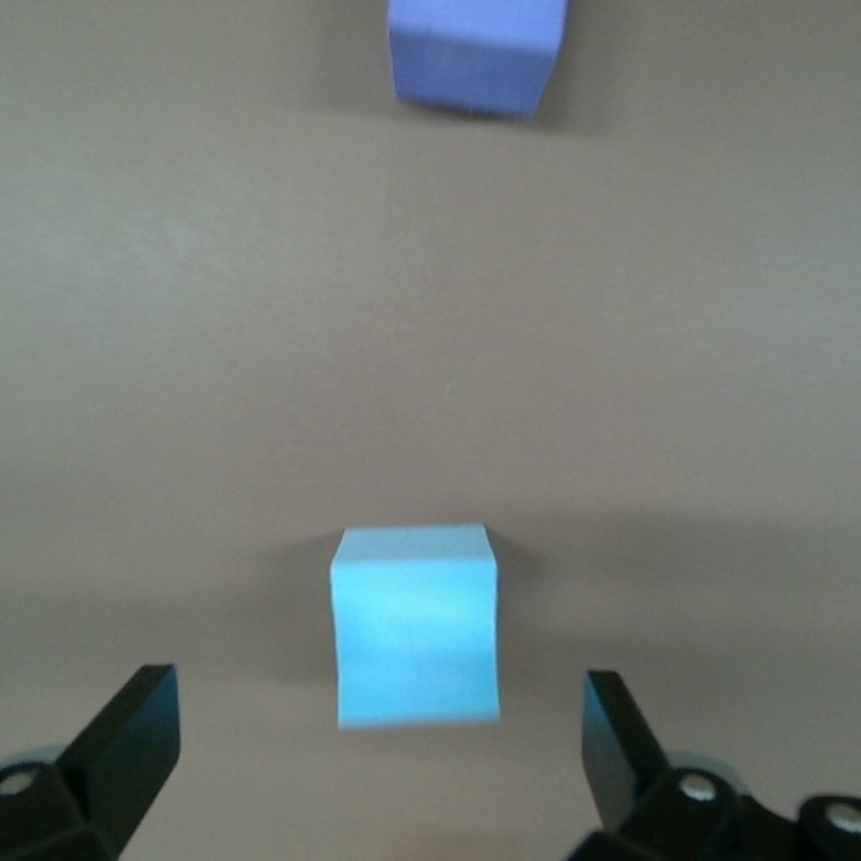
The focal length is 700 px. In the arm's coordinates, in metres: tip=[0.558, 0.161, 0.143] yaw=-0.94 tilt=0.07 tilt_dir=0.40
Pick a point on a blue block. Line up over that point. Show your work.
Blue block: at (415, 625)
Spot straight below the gripper: (397, 586)
Error right in the image ≈ 0.007 m
Error up in the image ≈ -0.015 m
Image right, in the arm's axes = (cos(yaw), sin(yaw)) = (cos(-0.94), sin(-0.94)) = (0.590, -0.808)
Image up, in the arm's axes = (-sin(yaw), cos(yaw)) = (0.808, 0.590)
Move = error right * image right + error up * image up = 0.007 * (0.590, -0.808) + (-0.015) * (0.808, 0.590) = (-0.008, -0.015) m
Target = tip + move = (0.558, 0.161) + (-0.008, -0.015) = (0.550, 0.146) m
Distance to move = sqrt((-0.008)^2 + (-0.015)^2) = 0.017 m
Lined up already (within 0.02 m)? 0.017 < 0.02, so yes
